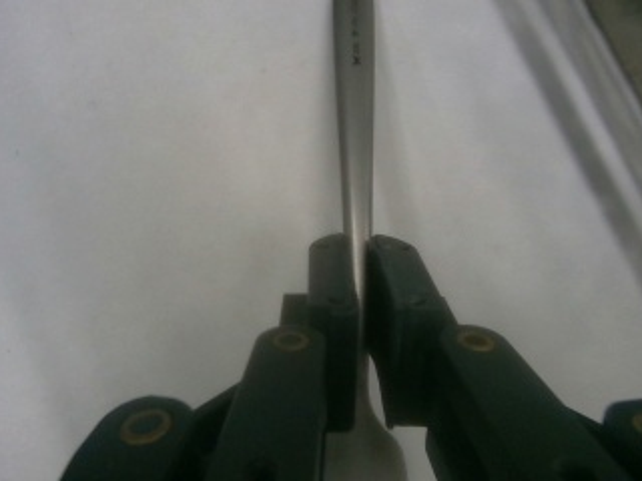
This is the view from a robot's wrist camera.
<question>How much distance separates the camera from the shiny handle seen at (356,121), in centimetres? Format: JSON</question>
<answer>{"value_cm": 9.9}</answer>
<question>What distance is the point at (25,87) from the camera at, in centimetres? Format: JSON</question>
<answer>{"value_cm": 14.3}</answer>
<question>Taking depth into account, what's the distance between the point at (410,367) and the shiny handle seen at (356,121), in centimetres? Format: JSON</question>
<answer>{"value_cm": 5.6}</answer>
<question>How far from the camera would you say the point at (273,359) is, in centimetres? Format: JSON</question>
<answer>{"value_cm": 6.3}</answer>
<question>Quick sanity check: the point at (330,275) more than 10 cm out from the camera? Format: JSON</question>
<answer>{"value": false}</answer>
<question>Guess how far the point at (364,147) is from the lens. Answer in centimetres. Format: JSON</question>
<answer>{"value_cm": 9.9}</answer>
